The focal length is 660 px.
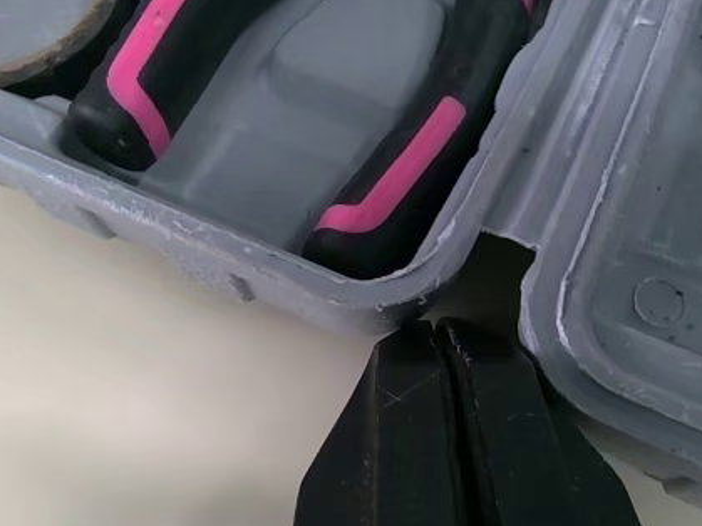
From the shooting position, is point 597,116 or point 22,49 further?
point 22,49

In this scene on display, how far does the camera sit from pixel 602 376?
7.3 cm

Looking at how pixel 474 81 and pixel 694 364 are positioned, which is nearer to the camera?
pixel 694 364

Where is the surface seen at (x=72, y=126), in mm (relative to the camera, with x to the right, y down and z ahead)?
(-40, -20, 96)

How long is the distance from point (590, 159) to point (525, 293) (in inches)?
0.93

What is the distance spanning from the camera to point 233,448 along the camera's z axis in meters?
0.095

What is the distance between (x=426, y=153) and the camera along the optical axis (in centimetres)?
9.2

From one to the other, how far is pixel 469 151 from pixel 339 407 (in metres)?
0.042

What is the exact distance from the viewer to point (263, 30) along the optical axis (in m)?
0.120

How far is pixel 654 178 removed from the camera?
3.97 inches

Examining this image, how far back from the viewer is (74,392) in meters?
0.100

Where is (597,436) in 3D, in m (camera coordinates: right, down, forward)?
(0.030, 0.021, 0.078)

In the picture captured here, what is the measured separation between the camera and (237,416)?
0.097 meters

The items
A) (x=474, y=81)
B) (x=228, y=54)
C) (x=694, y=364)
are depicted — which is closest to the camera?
(x=694, y=364)

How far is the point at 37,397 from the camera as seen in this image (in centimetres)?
10.0

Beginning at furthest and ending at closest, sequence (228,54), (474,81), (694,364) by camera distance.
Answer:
1. (228,54)
2. (474,81)
3. (694,364)

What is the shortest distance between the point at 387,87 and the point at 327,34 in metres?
0.016

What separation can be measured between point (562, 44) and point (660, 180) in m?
0.026

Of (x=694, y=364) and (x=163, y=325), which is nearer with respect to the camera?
(x=694, y=364)

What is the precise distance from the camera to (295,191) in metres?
0.106

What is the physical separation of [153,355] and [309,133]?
4.4 centimetres

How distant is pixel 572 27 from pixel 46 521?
108 millimetres

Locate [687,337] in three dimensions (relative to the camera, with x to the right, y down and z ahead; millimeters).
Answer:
(49, 11, 93)
